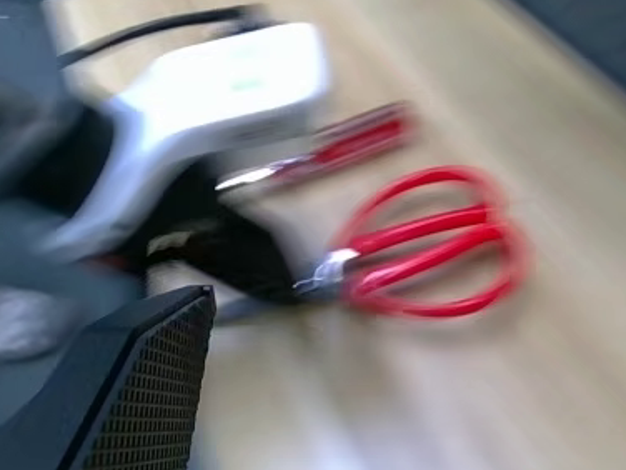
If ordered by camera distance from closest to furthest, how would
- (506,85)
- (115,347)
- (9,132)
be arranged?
(115,347), (9,132), (506,85)

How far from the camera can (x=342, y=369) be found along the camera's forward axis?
11.80 inches

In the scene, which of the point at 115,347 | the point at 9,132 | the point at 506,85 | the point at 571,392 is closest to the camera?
the point at 115,347

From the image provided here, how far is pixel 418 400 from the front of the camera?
28.3 centimetres

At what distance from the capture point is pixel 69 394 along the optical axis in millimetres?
70

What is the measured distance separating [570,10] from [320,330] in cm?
29.7

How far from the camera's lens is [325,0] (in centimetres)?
49.9

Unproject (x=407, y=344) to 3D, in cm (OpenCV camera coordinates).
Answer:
(4.4, 5.0, 30.1)

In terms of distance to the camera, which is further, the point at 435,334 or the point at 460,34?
the point at 460,34

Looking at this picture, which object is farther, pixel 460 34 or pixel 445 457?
pixel 460 34

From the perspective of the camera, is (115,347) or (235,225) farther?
(235,225)

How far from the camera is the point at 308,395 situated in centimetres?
29.6

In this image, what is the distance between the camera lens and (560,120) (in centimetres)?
37.6

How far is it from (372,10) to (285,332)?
10.68 inches

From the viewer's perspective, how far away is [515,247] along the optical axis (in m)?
0.318

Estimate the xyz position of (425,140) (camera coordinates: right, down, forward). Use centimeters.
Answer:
(6.6, -5.5, 38.4)

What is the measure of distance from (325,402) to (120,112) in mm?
148

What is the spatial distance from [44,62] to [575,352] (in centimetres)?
24.1

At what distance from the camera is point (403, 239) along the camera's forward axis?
328 mm

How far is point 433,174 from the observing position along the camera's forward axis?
35.2 centimetres

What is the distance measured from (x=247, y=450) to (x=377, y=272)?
0.331 ft

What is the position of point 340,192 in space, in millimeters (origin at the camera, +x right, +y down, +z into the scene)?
(16, -24, 368)
